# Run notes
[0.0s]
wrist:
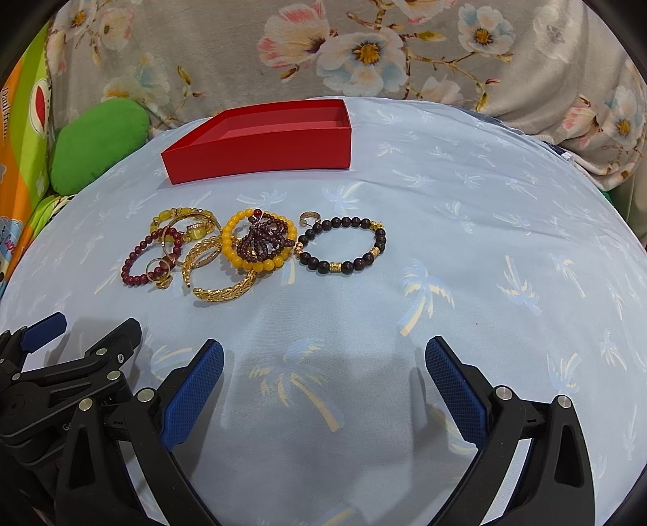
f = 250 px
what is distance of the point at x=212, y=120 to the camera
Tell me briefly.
Maybe 36.2cm.
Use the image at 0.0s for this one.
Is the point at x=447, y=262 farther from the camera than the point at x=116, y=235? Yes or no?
No
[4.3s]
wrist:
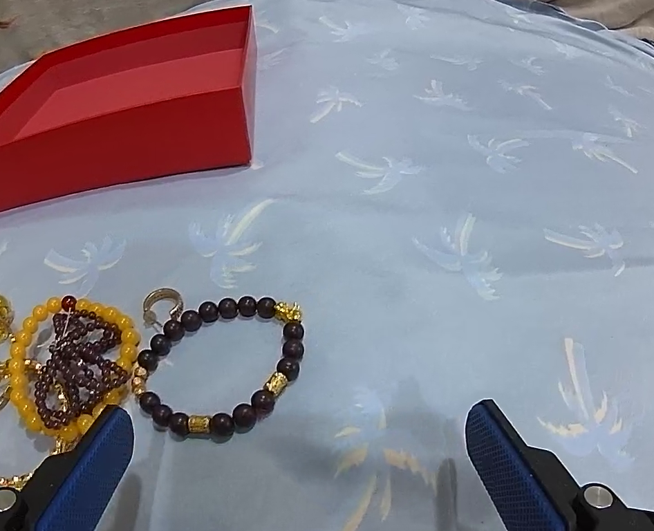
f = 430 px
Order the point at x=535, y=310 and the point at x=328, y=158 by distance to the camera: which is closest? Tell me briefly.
The point at x=535, y=310, it seems.
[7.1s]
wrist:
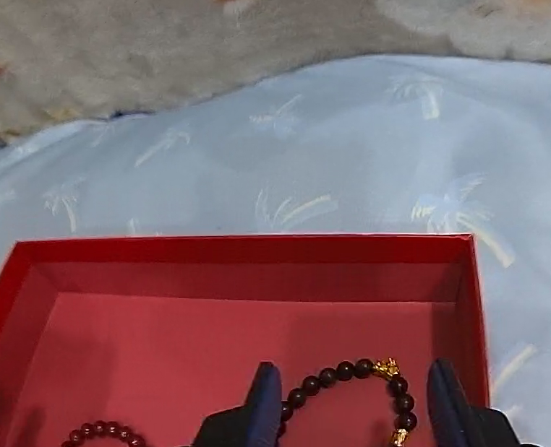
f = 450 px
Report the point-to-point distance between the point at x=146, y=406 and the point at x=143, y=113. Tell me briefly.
Roughly 28.1cm.
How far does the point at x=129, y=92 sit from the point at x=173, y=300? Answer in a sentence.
That's roughly 22.6cm.
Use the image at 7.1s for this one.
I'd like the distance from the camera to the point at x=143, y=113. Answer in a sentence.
The depth is 39.7cm.
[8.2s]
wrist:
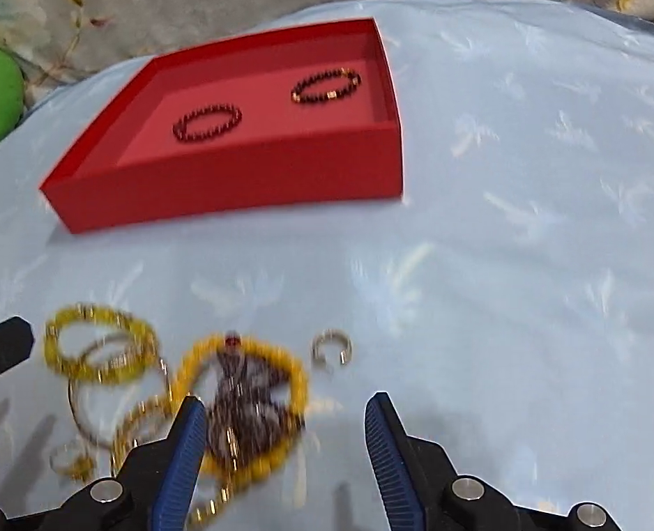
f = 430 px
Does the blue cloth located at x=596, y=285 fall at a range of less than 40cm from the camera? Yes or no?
Yes
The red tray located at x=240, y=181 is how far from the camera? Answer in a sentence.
I'd say 24.4cm.
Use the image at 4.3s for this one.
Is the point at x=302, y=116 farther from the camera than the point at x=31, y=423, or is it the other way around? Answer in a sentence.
It's the point at x=302, y=116.
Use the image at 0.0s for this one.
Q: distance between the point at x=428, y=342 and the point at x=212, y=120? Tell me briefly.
approx 47.3cm
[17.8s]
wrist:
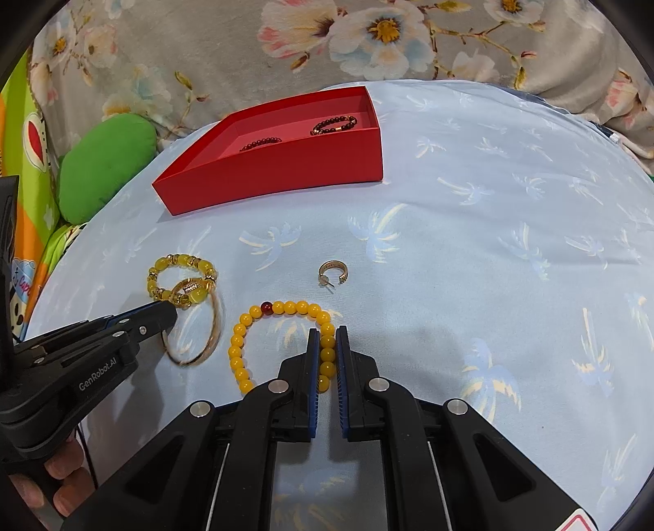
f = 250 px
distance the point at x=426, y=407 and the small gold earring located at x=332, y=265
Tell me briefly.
Best guess: 10.3cm.
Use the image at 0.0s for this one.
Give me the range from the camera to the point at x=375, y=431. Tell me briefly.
Estimated at 9.8cm.
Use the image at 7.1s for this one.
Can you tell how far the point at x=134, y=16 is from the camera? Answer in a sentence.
I'd estimate 30.3cm.
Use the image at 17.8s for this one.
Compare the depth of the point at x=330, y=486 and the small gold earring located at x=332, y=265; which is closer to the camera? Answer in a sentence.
It looks like the point at x=330, y=486 is nearer.
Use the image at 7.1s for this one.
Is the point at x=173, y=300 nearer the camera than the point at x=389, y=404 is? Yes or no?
No
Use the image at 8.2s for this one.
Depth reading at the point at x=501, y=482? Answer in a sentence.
It's roughly 13.7cm from the lens.
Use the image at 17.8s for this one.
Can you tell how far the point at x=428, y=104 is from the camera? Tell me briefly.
32.1cm from the camera.
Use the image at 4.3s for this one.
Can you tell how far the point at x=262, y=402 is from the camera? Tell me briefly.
13.7cm.
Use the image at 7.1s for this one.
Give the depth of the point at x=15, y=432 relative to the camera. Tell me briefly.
20.2cm.
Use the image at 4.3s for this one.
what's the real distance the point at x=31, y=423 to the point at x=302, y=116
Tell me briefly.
Approximately 24.6cm.
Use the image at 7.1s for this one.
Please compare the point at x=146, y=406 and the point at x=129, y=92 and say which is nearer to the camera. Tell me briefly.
The point at x=146, y=406, by the look of it.
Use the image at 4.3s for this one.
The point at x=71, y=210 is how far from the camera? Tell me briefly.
Approximately 22.3cm.
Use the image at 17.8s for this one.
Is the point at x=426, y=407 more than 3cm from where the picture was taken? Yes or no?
Yes
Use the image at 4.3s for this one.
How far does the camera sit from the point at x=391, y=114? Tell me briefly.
28.7cm or so.
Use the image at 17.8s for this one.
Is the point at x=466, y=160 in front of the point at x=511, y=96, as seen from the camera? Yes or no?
Yes
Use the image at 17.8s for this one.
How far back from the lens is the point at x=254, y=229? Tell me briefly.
Close to 19.6cm.
